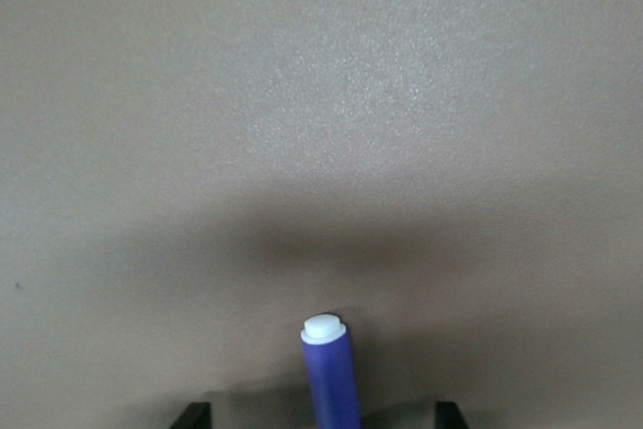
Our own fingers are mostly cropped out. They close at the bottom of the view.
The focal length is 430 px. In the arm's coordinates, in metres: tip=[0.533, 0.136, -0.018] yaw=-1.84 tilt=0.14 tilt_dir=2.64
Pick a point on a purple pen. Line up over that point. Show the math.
Purple pen: pixel (336, 420)
Spot straight below the gripper: (322, 415)
Gap right in the picture ≈ 0.008 m
Gap up in the picture ≈ 0.014 m
Picture right, in the arm's axes = (cos(yaw), sin(yaw)) = (cos(-1.84), sin(-1.84)) = (-0.266, -0.964)
Picture up, in the arm's axes = (-sin(yaw), cos(yaw)) = (0.964, -0.266)
Move = gap right × picture right + gap up × picture up = 0.008 × (-0.266, -0.964) + 0.014 × (0.964, -0.266) = (0.011, -0.011) m
Goal = tip + move = (0.533, 0.136) + (0.011, -0.011) = (0.544, 0.125) m
Length of the move = √(0.011² + (-0.011)²) = 0.016 m
Lined up before moving (within 0.02 m)? 0.016 < 0.02, so yes
